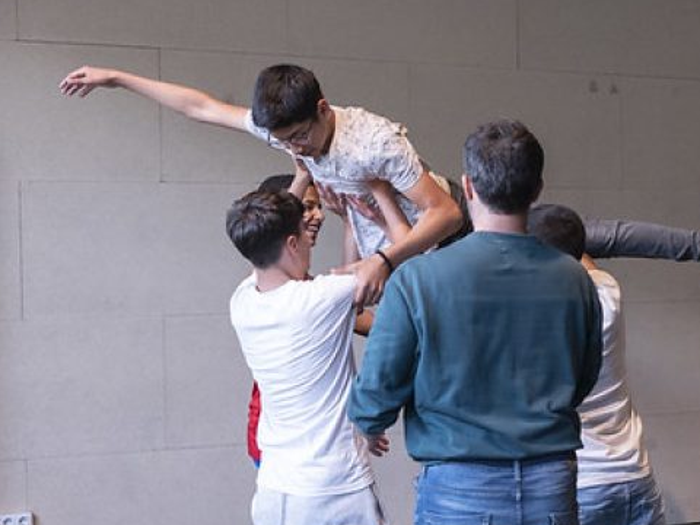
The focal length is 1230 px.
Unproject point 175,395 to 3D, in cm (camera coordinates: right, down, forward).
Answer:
(-70, 54, 506)

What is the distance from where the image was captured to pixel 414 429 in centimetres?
231

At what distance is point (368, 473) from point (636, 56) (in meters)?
3.62

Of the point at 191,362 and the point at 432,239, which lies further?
the point at 191,362

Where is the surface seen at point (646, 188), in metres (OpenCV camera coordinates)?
(1.43, -0.36, 5.80)

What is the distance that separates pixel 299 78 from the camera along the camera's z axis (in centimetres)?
284

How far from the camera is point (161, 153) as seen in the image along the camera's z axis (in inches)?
200

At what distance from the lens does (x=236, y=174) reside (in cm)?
518

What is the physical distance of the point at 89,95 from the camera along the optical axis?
16.4 feet

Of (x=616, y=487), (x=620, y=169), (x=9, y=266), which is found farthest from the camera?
(x=620, y=169)

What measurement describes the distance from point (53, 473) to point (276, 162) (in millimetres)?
1532

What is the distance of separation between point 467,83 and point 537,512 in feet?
11.5

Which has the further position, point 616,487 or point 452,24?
point 452,24

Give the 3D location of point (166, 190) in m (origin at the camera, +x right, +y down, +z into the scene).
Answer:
(-0.73, -0.29, 5.07)

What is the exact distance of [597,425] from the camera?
9.31ft

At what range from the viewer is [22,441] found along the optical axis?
4872 mm

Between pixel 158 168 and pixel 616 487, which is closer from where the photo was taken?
pixel 616 487

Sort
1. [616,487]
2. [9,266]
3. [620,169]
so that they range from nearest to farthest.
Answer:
[616,487] → [9,266] → [620,169]

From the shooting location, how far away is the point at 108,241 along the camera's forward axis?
499cm

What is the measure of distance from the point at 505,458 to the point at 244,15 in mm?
3320

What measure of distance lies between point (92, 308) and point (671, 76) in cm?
295

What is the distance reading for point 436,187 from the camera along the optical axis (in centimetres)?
306

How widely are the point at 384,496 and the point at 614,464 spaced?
2604mm
